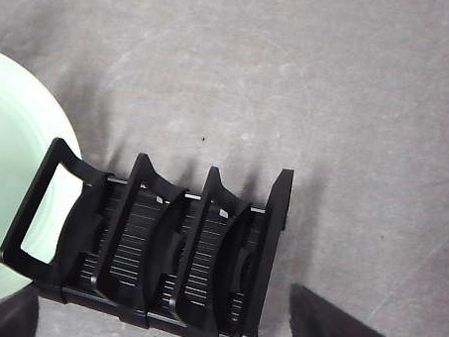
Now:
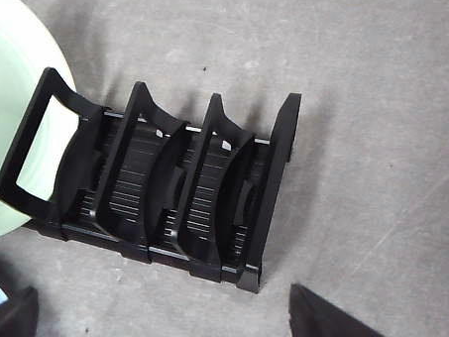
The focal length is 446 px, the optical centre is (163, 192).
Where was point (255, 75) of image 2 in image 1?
[251, 146]
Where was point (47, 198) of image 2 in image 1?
[48, 261]
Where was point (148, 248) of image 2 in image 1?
[146, 313]
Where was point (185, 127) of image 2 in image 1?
[185, 194]
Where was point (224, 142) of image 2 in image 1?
[221, 210]
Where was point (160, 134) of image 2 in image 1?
[160, 200]
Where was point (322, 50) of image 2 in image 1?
[314, 124]
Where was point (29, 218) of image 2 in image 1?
[30, 281]
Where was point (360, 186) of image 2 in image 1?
[353, 256]
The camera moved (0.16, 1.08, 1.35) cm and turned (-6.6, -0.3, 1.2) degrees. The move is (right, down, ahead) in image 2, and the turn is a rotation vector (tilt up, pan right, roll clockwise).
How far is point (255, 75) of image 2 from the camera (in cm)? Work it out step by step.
Match in image 1: (251, 146)
Lens distortion: small
Corrected for the turn = (251, 146) rotated by (6.6, 0.3, -1.2) degrees = (254, 91)
Parallax in y = 91 - 75 = 16 px
Pixels from centre = 91 - 192 = -101 px
Depth = (focal length · move down - pixels from centre · move ahead) / parallax = (446 · 1.08 - (-101) · 1.35) / 16 = (481.68 - (-136.35)) / 16 = 618.03 / 16 = 38.6 cm
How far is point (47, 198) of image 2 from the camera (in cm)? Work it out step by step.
Match in image 1: (48, 261)
Lens distortion: small
Corrected for the turn = (48, 261) rotated by (6.6, 0.3, -1.2) degrees = (53, 211)
Parallax in y = 211 - 198 = 13 px
Pixels from centre = 211 - 192 = 19 px
Depth = (focal length · move down - pixels from centre · move ahead) / parallax = (446 · 1.08 - 19 · 1.35) / 13 = (481.68 - 25.65) / 13 = 456.03 / 13 = 35.1 cm
